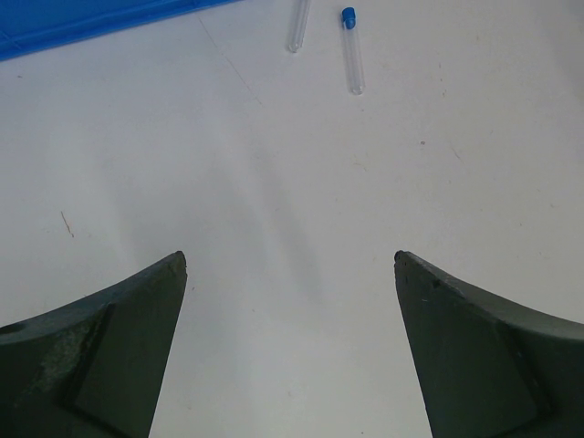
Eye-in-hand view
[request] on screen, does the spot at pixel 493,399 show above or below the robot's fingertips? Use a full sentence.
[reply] The spot at pixel 493,399 appears below the robot's fingertips in the frame.
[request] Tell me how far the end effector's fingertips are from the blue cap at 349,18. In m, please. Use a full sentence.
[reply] The gap between the jaw tips and the blue cap at 349,18 is about 0.30m.
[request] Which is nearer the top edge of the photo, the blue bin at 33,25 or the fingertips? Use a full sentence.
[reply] The blue bin at 33,25 is closer to the top edge than the fingertips.
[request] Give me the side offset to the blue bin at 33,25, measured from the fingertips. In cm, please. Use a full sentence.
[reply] In the left-right direction, the blue bin at 33,25 is displaced from the claw by 22cm left.
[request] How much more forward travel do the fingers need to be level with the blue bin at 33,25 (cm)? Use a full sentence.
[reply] The forward distance from the fingertips along the tool axis to the blue bin at 33,25 is 24cm.
